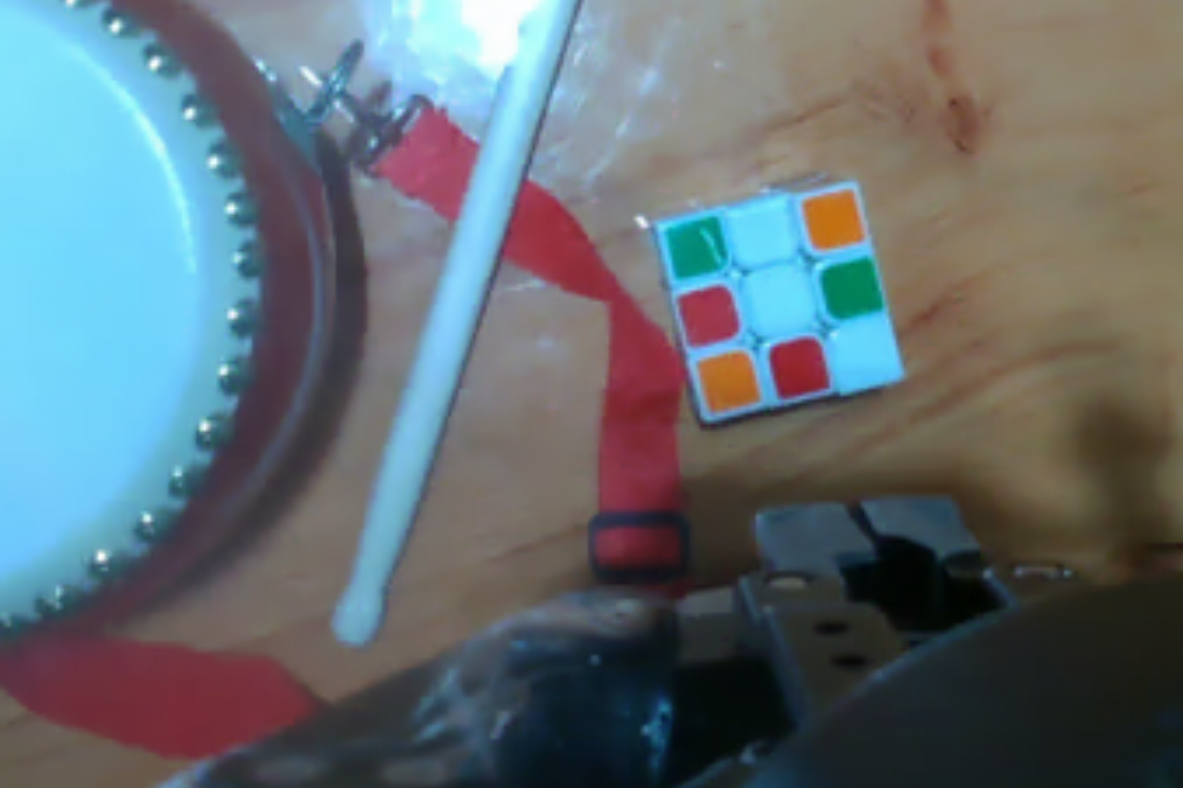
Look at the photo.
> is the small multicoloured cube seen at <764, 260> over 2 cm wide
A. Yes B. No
A. Yes
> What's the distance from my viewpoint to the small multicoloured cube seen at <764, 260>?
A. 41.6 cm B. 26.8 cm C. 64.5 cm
A. 41.6 cm
